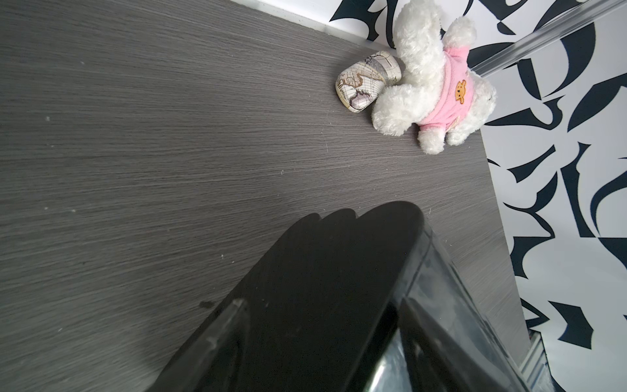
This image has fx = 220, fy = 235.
Between the spot at pixel [153, 123] and the spot at pixel [246, 35], the nearer to the camera turns out to be the spot at pixel [153, 123].
Between the spot at pixel [204, 159] and the spot at pixel [181, 291], the nearer to the camera turns out to be the spot at pixel [181, 291].
Between the spot at pixel [328, 21] and the spot at pixel [266, 113], the nearer to the camera turns out to be the spot at pixel [266, 113].
